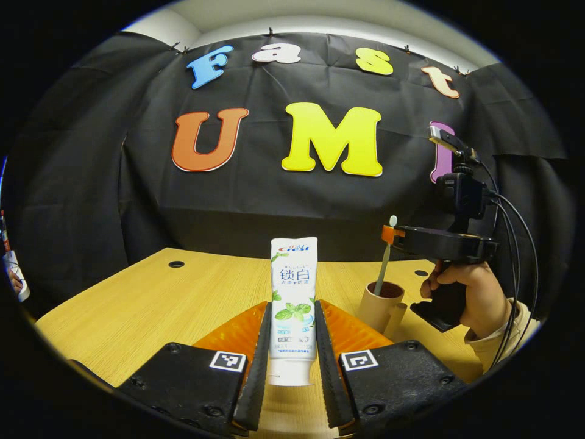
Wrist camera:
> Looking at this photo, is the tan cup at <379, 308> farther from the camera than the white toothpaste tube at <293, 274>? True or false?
True
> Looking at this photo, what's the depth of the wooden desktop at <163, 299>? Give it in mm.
~319 mm
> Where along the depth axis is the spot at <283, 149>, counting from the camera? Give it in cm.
~60.0 cm
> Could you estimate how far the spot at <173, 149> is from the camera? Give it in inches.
~22.2 in
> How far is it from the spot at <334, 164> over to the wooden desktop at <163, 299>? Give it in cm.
~63.9 cm
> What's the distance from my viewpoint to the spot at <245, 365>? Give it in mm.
~61 mm
